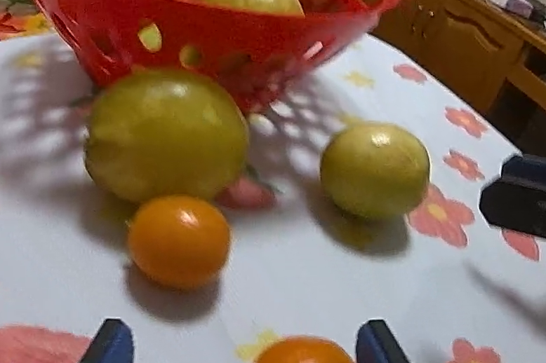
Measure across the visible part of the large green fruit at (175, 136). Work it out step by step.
Real size ≈ 6.6 cm
Opposite edges: (85, 139), (249, 134)
Size in the image = √((249 − 85)² + (139 − 134)²) = 164 px
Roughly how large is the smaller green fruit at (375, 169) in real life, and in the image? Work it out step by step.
Real size ≈ 4.7 cm
Opposite edges: (375, 121), (375, 221)
Size in the image = 221 − 121 = 100 px
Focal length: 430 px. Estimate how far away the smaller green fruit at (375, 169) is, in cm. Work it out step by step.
Depth = focal length × real size ÷ size in the image = 430 × 4.7 ÷ 100 = 20.2 cm
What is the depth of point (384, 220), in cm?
22.1
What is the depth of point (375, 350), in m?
0.100
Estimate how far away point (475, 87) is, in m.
1.247
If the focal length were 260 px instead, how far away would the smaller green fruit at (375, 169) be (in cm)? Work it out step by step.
Depth = focal length × real size ÷ size in the image = 260 × 4.7 ÷ 100 = 12.2 cm
